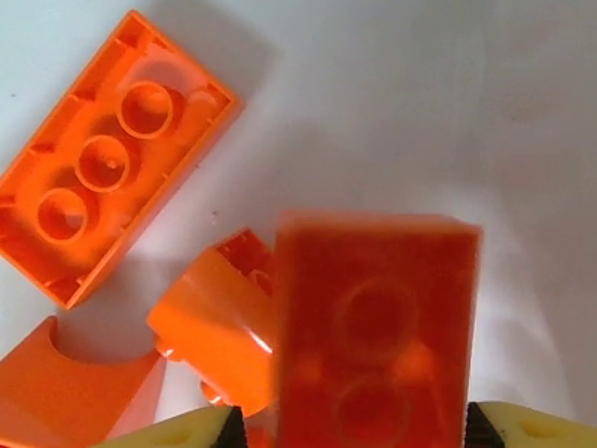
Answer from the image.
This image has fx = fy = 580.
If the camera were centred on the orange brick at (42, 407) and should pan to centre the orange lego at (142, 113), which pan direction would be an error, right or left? left
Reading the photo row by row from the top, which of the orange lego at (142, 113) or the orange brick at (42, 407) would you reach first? the orange lego
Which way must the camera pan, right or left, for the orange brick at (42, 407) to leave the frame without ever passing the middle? right
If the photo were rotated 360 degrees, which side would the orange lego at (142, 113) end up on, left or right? left
